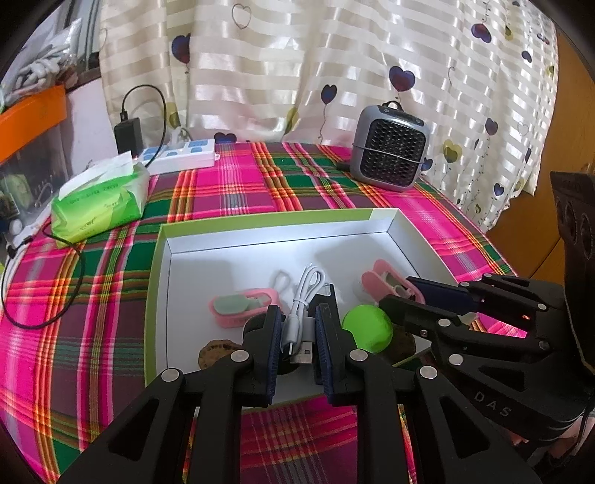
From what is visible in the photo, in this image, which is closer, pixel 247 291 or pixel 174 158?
pixel 247 291

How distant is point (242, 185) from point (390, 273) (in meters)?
0.230

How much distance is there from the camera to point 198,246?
19.4 centimetres

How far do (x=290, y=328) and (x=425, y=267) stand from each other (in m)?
0.167

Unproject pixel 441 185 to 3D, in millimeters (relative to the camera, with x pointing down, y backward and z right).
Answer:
(-218, -615, 470)

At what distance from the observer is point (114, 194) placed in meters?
0.191

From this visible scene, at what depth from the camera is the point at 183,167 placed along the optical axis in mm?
312

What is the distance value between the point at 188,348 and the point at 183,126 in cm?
40.7

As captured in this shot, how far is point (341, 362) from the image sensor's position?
0.076m

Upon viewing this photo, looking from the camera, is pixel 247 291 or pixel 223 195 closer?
pixel 247 291

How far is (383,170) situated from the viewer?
0.327 m

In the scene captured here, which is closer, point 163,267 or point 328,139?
point 163,267

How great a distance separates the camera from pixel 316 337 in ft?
0.362

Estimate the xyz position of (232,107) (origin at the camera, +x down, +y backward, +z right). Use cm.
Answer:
(-27.5, -35.9, -12.3)

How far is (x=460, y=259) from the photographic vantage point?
0.253 m

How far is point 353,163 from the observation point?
13.31 inches

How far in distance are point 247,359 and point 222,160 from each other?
0.359 meters

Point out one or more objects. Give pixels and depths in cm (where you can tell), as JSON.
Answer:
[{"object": "green tissue pack", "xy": [96, 209]}, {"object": "grey fan heater", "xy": [390, 157], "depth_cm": 31.1}, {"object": "black cord", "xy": [31, 327]}, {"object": "white power strip", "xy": [182, 158], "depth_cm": 30.4}, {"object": "coiled white USB cable", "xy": [302, 298]}, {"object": "green disc", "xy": [368, 331], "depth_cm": 13.4}]
